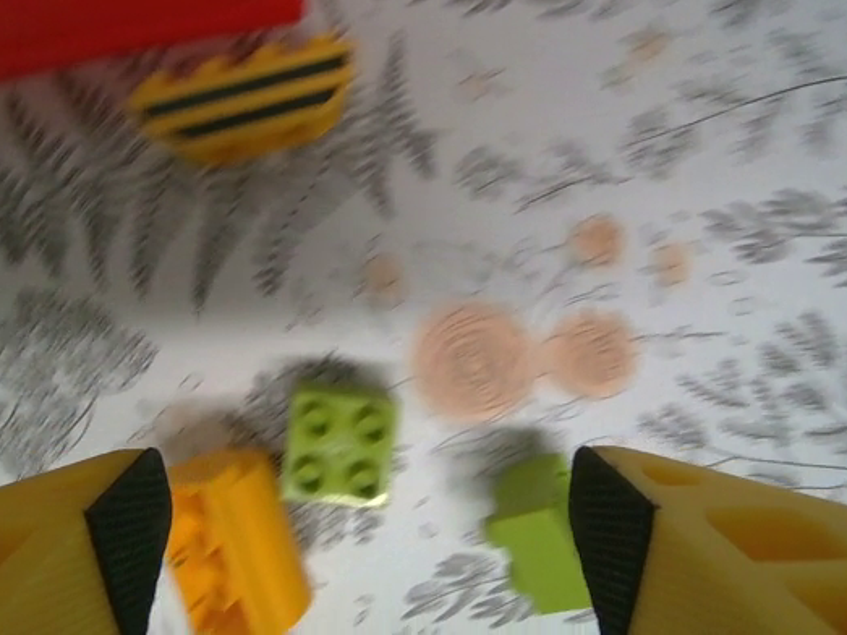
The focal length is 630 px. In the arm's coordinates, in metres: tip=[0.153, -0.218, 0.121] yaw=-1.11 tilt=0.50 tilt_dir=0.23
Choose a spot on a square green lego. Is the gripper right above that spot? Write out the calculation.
Square green lego: at (340, 446)
Spot straight below the gripper: (325, 366)
Error right in the image: about 0.003 m
Error up in the image: about -0.021 m
Image right, in the arm's axes = (cos(yaw), sin(yaw)) = (cos(-1.11), sin(-1.11)) = (0.445, -0.896)
Image up, in the arm's axes = (-sin(yaw), cos(yaw)) = (0.896, 0.445)
Move = error right * image right + error up * image up = 0.003 * (0.445, -0.896) + (-0.021) * (0.896, 0.445) = (-0.017, -0.012) m
Goal = tip + move = (0.153, -0.218) + (-0.017, -0.012) = (0.136, -0.230) m
Length of the move = sqrt((-0.017)^2 + (-0.012)^2) = 0.021 m
Lined up (within 0.02 m)? 0.021 >= 0.02, so no
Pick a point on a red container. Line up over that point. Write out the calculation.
Red container: at (80, 12)
Spot straight below the gripper: (325, 366)
Error right in the image: about -0.065 m
Error up in the image: about 0.098 m
Image right, in the arm's axes = (cos(yaw), sin(yaw)) = (cos(-1.11), sin(-1.11)) = (0.445, -0.896)
Image up, in the arm's axes = (-sin(yaw), cos(yaw)) = (0.896, 0.445)
Move = error right * image right + error up * image up = -0.065 * (0.445, -0.896) + 0.098 * (0.896, 0.445) = (0.059, 0.102) m
Goal = tip + move = (0.153, -0.218) + (0.059, 0.102) = (0.212, -0.116) m
Length of the move = sqrt(0.059^2 + 0.102^2) = 0.118 m
Lined up to begin with (within 0.02 m)? 0.118 >= 0.02, so no
